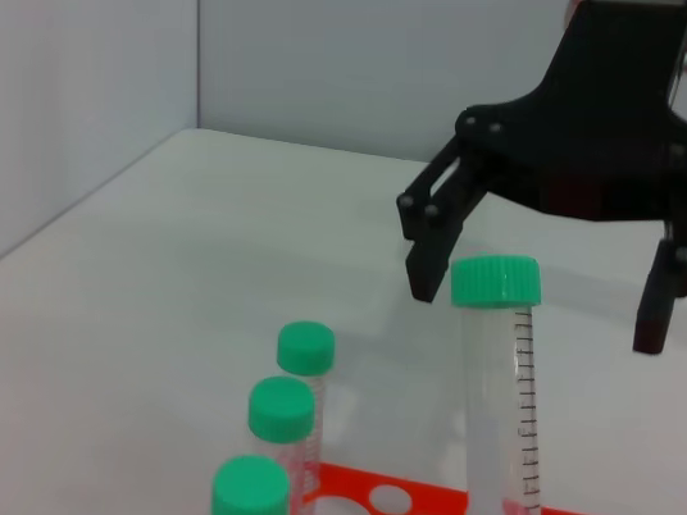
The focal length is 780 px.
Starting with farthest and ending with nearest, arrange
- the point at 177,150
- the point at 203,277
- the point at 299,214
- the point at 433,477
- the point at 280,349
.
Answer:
the point at 177,150, the point at 299,214, the point at 203,277, the point at 433,477, the point at 280,349

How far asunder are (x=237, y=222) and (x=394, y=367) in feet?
0.71

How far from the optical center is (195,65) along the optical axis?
807 mm

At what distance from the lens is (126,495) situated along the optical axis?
0.36 m

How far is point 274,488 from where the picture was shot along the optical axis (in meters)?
0.21

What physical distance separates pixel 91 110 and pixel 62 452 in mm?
327

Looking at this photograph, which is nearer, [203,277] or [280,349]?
[280,349]

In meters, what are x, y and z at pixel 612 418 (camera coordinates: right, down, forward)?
(0.152, 0.091, 0.451)

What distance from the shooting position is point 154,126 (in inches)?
29.20

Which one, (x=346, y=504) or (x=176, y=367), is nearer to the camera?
(x=346, y=504)

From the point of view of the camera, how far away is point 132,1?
0.65m

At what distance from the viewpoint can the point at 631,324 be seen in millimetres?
549

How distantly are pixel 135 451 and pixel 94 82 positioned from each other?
34.0 centimetres

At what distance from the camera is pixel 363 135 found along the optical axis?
81.6 centimetres

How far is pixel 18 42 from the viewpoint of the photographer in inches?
19.96

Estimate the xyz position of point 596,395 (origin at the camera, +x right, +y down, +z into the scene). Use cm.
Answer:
(14.9, 8.1, 46.9)

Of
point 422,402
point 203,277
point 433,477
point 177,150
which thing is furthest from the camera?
point 177,150

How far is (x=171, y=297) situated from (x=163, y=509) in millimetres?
188

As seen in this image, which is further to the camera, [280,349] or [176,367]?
[176,367]

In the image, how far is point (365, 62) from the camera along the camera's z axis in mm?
780

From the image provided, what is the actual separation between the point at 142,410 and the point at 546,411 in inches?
8.84

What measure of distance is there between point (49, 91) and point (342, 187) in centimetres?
27.4

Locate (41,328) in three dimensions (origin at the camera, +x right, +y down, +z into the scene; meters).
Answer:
(-0.182, 0.043, 0.468)
